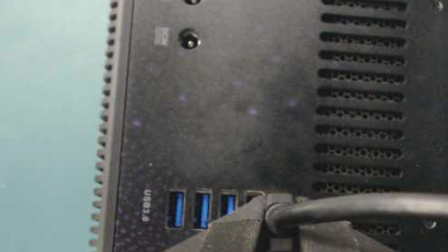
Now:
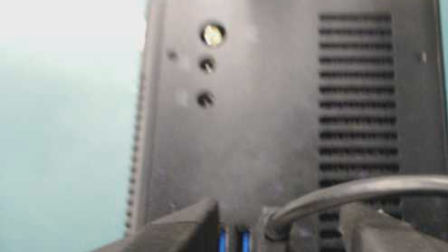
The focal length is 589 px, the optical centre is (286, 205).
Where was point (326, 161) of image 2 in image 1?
[323, 123]
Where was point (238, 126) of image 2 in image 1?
[226, 74]
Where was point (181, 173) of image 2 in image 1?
[160, 127]
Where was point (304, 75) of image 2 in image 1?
[304, 18]
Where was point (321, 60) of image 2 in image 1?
[324, 0]
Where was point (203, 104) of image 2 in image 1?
[186, 44]
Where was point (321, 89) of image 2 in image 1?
[323, 36]
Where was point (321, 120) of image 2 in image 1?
[321, 73]
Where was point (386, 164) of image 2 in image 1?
[388, 129]
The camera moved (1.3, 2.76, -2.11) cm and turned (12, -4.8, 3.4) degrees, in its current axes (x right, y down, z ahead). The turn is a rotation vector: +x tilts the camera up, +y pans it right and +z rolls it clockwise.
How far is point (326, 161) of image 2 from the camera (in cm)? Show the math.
In image 1: (323, 123)
Lens distortion: small
Without the rotation = (323, 123) rotated by (-12, 4.8, -3.4) degrees = (371, 243)
Disparity in y = 243 - 161 = 82 px
Pixels from centre = 243 - 205 = 38 px
Depth = (focal length × move down - pixels from centre × move ahead) / disparity = (589 × 2.76 - 38 × (-2.11)) / 82 = (1625.64 - (-80.18)) / 82 = 1705.82 / 82 = 20.8 cm
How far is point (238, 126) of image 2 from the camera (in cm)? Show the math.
In image 1: (226, 74)
Lens distortion: small
Without the rotation = (226, 74) rotated by (-12, 4.8, -3.4) degrees = (273, 202)
Disparity in y = 202 - 126 = 76 px
Pixels from centre = 202 - 205 = -3 px
Depth = (focal length × move down - pixels from centre × move ahead) / disparity = (589 × 2.76 - (-3) × (-2.11)) / 76 = (1625.64 - 6.33) / 76 = 1619.31 / 76 = 21.3 cm
